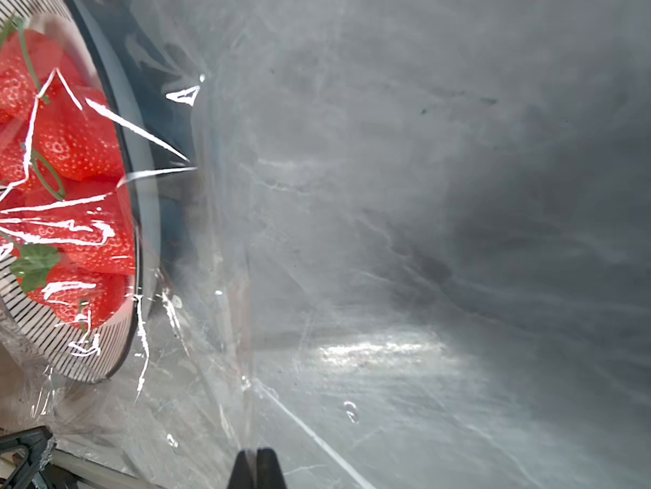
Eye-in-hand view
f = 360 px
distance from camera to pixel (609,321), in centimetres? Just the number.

10.5

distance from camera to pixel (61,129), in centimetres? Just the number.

13.6

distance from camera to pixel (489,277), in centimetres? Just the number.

11.4

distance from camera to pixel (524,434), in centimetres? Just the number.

12.0

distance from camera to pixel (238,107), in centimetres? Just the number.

13.8

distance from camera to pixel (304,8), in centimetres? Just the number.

12.0

